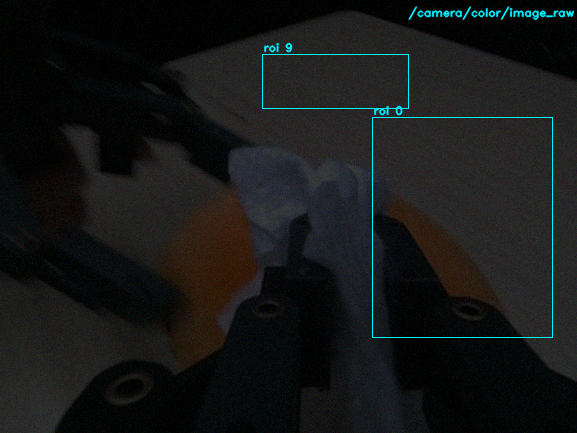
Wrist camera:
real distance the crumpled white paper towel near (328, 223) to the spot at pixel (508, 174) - 0.303 m.
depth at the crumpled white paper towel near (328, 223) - 0.084 m.
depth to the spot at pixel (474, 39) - 1.480 m.
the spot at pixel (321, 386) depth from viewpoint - 0.077 m.
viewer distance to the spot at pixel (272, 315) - 0.067 m.
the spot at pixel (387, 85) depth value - 0.456 m.
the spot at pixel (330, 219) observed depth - 0.084 m.
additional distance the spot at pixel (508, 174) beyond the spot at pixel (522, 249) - 0.061 m.
